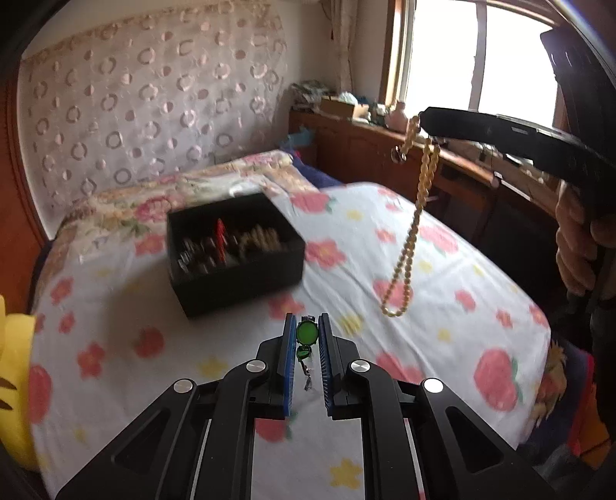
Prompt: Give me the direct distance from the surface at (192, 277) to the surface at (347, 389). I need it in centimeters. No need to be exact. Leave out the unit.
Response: 15

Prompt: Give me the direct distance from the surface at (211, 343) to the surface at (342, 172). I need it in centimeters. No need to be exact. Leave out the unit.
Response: 176

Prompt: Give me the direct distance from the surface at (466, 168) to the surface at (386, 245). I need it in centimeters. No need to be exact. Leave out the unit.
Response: 109

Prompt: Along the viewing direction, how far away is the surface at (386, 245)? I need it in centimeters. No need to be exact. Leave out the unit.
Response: 32

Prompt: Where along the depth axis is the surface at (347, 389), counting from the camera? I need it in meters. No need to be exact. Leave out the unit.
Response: 0.07

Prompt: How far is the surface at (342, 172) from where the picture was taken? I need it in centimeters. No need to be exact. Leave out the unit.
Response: 173

